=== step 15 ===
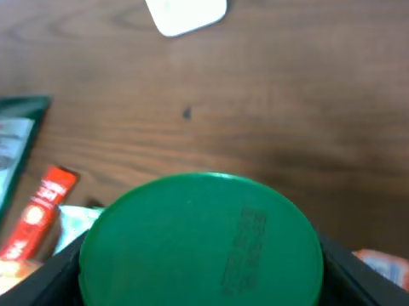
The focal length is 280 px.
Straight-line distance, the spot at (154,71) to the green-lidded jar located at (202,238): 11.5 in.
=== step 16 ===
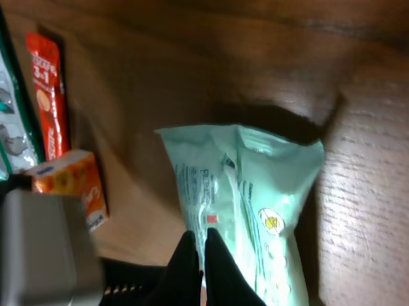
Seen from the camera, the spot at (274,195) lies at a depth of 4.8 in.
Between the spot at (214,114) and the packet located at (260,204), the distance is 2.0 in.
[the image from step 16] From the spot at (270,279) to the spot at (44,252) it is 4.1 in.
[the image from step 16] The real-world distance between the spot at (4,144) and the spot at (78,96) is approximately 5.8 in.
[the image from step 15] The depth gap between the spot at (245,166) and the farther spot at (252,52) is 2.2 in.
